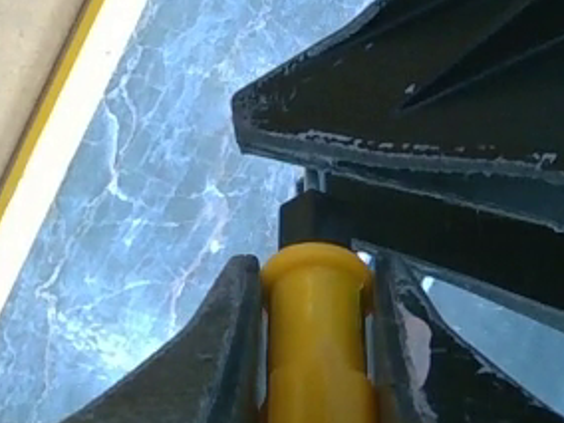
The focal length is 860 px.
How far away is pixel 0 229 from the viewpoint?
299mm

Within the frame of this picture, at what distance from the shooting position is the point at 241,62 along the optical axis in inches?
14.27

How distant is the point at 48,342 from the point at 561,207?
270 mm

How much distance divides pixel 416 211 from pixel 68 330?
0.721 feet

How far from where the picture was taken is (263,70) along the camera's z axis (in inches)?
14.66

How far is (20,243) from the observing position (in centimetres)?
30.5

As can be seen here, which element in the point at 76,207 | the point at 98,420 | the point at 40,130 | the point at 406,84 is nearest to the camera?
the point at 98,420

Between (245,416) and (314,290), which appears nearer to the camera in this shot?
(245,416)

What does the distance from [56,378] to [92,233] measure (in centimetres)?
6.3

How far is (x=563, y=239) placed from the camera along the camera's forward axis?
0.519 feet

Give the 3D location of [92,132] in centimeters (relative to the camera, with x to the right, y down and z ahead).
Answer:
(-7.1, -3.0, 32.7)

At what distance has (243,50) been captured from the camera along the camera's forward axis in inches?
14.24

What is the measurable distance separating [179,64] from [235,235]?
3.58 inches

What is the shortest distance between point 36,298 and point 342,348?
0.258 meters

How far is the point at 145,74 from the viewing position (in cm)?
33.3

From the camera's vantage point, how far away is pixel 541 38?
0.135 m

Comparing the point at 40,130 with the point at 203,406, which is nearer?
the point at 203,406

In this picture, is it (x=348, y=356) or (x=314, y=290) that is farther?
(x=314, y=290)

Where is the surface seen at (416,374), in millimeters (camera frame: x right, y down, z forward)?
(14, 17, 91)

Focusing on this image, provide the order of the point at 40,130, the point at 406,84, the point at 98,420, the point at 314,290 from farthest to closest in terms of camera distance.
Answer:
the point at 40,130 → the point at 406,84 → the point at 314,290 → the point at 98,420

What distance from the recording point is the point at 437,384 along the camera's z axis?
0.291ft

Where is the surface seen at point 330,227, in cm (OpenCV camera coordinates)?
(0.8, 0.3, 14.4)
